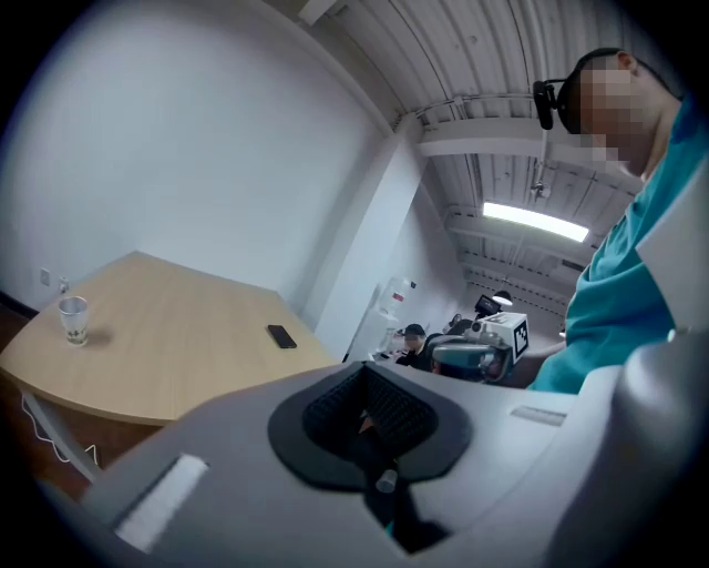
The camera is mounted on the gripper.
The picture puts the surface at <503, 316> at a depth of 24.4 cm.
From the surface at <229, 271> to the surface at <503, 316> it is 129.8 cm.
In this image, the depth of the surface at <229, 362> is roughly 36.3 cm.
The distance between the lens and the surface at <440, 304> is 383.0 cm.
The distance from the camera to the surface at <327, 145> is 105.0 cm.
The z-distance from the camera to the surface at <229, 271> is 94.2 cm.
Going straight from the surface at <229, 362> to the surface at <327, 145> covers 142.5 cm.
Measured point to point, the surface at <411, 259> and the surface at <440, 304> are 214.7 cm apart.
